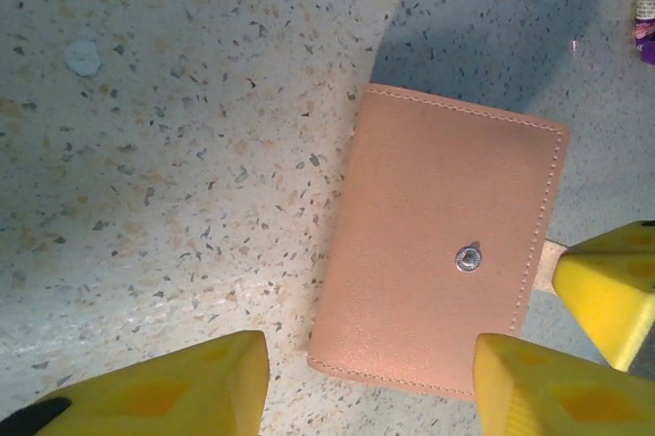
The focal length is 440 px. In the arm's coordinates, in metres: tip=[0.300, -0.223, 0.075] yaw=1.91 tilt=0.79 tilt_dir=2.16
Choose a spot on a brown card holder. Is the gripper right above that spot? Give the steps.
Brown card holder: pixel (448, 176)
Where the gripper would land: (226, 260)
Gap right in the picture ≈ 0.065 m
Gap up in the picture ≈ 0.022 m
Picture right, in the arm's axes = (cos(yaw), sin(yaw)) = (cos(1.91), sin(1.91)) = (-0.333, 0.943)
Picture up, in the arm's axes = (-sin(yaw), cos(yaw)) = (-0.943, -0.333)
Move = gap right · picture right + gap up · picture up = 0.065 · (-0.333, 0.943) + 0.022 · (-0.943, -0.333) = (-0.042, 0.054) m
New position = tip + move = (0.300, -0.223) + (-0.042, 0.054) = (0.258, -0.169) m
Length of the move = √((-0.042)² + 0.054²) = 0.068 m
Lined up (within 0.02 m)? 0.068 ≥ 0.02, so no
